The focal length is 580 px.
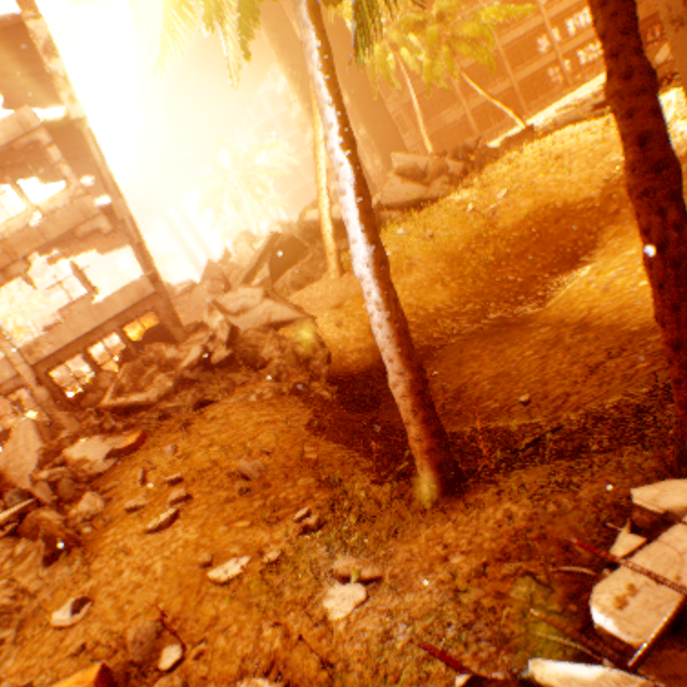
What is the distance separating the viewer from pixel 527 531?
5150mm

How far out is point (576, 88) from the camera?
46.9m

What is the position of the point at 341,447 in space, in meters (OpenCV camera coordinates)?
(-0.01, 1.90, 10.23)

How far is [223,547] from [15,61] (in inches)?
850

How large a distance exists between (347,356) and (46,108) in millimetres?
20559

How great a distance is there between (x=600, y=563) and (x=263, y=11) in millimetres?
35520

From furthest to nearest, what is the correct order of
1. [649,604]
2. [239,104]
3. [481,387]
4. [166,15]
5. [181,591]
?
[239,104] → [166,15] → [481,387] → [181,591] → [649,604]

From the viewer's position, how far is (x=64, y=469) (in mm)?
12382

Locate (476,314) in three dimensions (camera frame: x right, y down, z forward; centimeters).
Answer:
(379, -73, 1651)

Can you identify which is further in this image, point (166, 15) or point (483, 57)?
point (483, 57)

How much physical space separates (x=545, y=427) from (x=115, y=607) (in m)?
6.57

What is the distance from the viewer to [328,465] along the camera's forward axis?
943cm

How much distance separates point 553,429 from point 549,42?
52.4m

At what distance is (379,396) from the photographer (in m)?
13.8

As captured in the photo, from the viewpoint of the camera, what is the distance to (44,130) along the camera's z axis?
19603 millimetres

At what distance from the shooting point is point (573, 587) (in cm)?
430

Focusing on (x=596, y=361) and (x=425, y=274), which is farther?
(x=425, y=274)

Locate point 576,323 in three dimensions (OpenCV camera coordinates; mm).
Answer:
(5343, -385, 13269)

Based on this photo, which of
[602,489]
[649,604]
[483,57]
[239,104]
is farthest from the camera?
[239,104]

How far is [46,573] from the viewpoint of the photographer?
876 centimetres

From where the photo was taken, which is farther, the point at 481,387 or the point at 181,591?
the point at 481,387

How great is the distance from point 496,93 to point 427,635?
52795mm

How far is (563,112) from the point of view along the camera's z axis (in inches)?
1514
